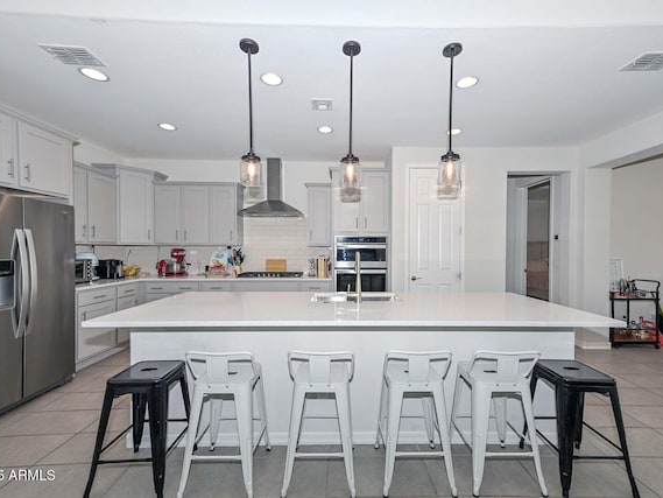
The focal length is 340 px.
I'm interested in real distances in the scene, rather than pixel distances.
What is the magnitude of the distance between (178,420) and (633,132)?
16.0 feet

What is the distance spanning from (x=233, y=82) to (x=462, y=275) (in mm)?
3369

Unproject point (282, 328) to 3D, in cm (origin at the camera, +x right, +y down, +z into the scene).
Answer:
(-31, 51, 220)

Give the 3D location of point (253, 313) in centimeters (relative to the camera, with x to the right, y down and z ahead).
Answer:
(-47, 39, 206)

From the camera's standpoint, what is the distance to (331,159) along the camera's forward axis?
4929 mm

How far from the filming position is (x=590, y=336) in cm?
424

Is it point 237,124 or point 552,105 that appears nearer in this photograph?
point 552,105

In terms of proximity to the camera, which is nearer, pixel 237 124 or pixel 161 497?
pixel 161 497

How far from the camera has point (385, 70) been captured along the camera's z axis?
94.7 inches

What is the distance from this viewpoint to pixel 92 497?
6.09ft

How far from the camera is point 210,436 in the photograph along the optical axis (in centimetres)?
222

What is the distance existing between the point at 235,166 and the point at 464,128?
128 inches

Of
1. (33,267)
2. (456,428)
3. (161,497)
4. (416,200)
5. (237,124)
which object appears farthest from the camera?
(416,200)

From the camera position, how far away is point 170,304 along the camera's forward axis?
93.9 inches

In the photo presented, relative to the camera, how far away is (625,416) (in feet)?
8.40

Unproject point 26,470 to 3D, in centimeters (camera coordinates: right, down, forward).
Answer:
(-183, 133, 210)

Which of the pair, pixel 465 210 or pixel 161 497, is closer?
pixel 161 497

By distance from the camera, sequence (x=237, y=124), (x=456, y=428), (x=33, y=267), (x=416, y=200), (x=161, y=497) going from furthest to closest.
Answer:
1. (x=416, y=200)
2. (x=237, y=124)
3. (x=33, y=267)
4. (x=456, y=428)
5. (x=161, y=497)

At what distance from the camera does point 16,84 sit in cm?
270

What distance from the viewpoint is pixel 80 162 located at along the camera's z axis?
4.18m

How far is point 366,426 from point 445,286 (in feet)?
8.21

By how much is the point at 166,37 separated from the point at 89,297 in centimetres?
284

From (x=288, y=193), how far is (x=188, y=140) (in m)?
1.56
